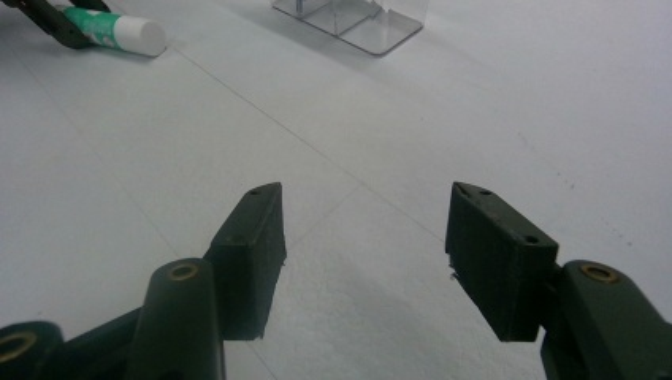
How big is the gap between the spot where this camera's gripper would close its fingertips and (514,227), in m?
0.049

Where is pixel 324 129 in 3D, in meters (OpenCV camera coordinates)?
(-0.007, -0.037, 0.211)

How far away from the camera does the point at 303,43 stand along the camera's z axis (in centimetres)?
26.6

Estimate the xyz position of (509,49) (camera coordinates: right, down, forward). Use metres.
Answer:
(0.125, -0.100, 0.245)

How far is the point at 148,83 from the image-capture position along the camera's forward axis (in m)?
0.251

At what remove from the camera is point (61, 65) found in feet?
0.890

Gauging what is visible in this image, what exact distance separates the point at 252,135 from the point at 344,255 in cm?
9.8

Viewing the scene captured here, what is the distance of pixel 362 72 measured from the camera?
0.241 meters

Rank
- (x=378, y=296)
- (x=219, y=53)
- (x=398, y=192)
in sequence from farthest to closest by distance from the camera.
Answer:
1. (x=219, y=53)
2. (x=398, y=192)
3. (x=378, y=296)

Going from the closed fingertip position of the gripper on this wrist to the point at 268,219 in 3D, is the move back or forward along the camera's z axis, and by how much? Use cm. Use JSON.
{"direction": "back", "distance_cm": 2.9}

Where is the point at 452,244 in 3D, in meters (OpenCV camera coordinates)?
(0.033, 0.015, 0.097)

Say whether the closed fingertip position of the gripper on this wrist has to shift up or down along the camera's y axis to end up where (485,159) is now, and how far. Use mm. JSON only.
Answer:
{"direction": "up", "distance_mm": 23}

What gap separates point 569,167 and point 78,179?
276 mm

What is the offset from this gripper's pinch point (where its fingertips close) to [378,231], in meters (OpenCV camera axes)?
(0.012, 0.014, 0.055)

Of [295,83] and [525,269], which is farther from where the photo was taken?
[295,83]

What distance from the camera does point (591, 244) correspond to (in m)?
0.157

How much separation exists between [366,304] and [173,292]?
10.1 cm

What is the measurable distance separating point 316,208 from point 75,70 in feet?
0.773

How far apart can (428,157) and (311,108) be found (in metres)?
0.082

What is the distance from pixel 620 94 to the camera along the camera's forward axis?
21.2 cm

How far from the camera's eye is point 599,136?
193mm

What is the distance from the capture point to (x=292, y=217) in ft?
0.576

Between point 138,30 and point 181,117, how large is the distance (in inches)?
3.54

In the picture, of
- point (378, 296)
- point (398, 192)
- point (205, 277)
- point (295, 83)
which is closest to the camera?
point (205, 277)

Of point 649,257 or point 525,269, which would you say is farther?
point 649,257

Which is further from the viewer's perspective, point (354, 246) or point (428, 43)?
point (428, 43)

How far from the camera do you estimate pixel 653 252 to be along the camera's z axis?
0.153 m
